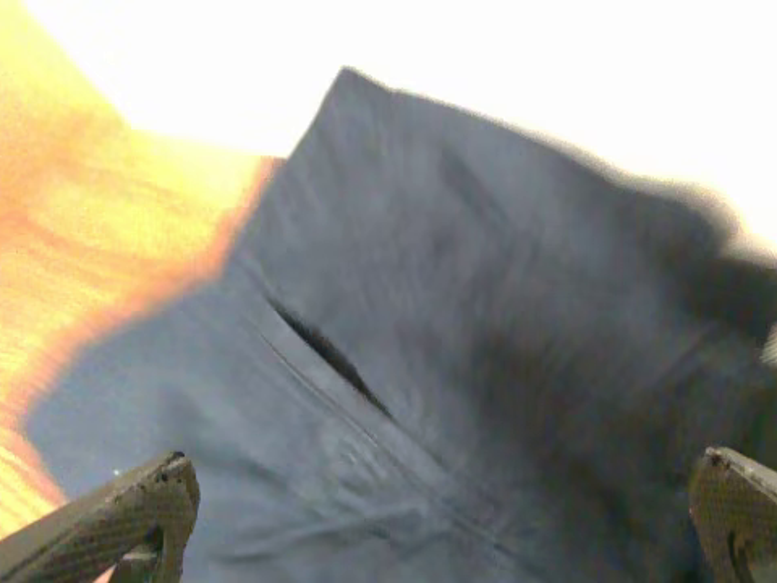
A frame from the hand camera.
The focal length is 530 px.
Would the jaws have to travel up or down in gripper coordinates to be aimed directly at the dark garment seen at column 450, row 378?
down
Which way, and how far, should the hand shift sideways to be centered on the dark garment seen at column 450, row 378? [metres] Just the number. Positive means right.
0.003
